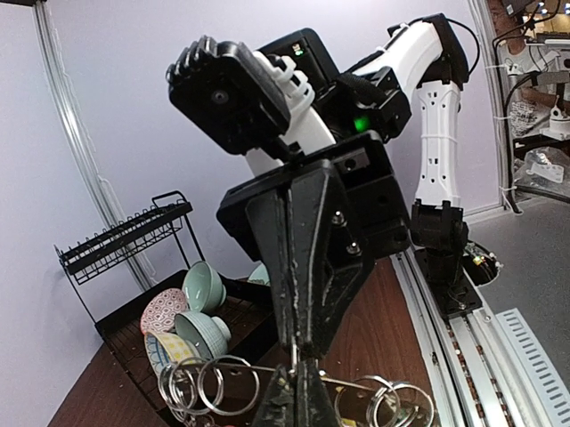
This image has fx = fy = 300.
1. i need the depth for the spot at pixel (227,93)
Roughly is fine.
~11 cm.
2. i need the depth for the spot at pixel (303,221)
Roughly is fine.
~13 cm.
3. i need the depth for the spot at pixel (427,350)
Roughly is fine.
~37 cm.
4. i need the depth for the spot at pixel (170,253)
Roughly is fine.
~79 cm.
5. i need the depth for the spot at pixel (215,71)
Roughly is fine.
~10 cm.
